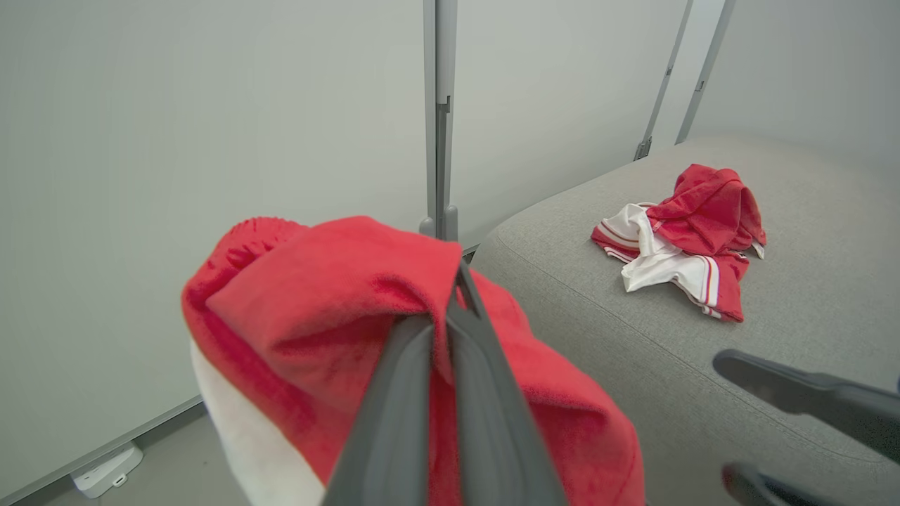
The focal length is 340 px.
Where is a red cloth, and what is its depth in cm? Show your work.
Position in the image: (707, 220)
Edges: (691, 165), (713, 255)
Size in pixels = √((713 - 691)² + (255 - 165)²) = 93 px
Real size ≈ 12.3 cm
Distance from the camera = focal length × real size / size in pixels = 340 × 12.3 / 93 = 45.0 cm
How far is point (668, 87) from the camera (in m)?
1.30
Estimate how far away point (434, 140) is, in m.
0.71
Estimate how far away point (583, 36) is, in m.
0.87
